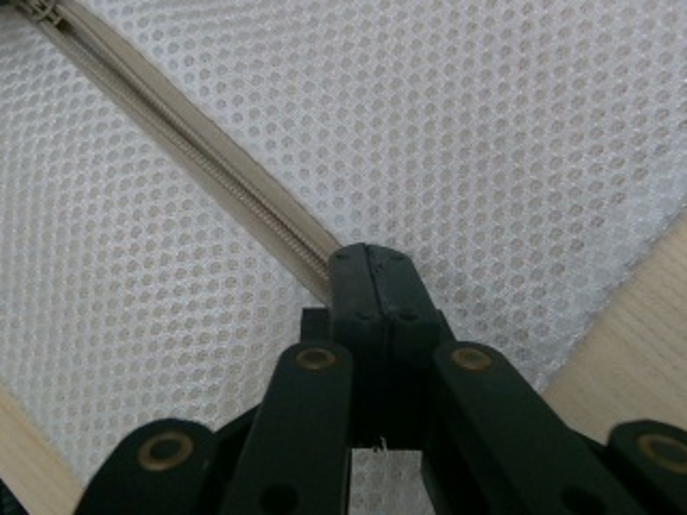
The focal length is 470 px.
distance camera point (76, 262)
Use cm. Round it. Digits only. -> 12
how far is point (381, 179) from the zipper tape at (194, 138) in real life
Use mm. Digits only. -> 51
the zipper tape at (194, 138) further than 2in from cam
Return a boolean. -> true
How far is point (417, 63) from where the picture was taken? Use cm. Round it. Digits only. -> 11
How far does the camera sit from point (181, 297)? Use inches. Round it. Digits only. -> 5
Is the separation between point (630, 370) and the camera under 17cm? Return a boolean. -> true
